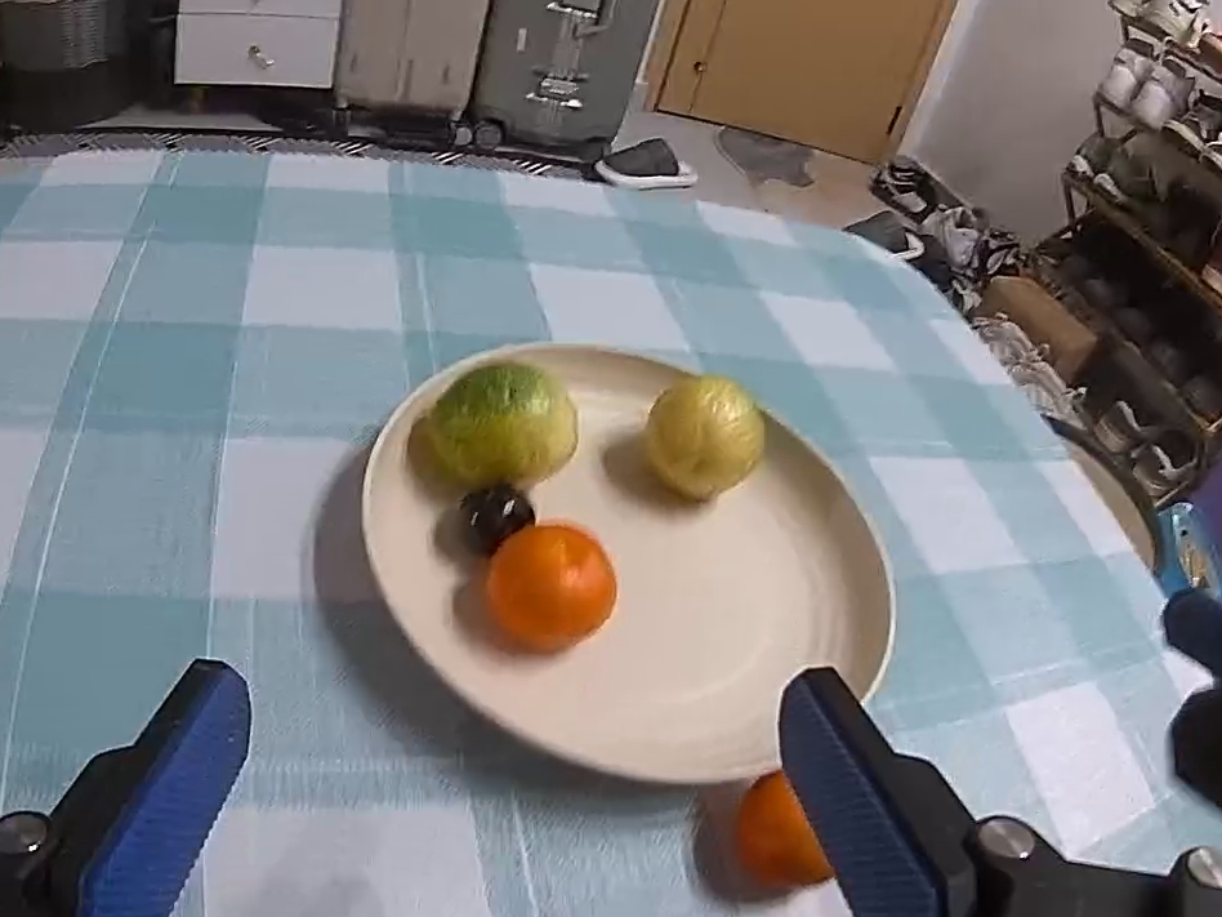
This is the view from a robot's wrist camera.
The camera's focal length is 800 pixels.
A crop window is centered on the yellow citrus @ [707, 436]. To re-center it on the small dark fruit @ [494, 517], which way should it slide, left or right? left
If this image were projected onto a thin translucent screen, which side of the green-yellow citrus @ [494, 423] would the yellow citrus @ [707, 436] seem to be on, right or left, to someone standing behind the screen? left
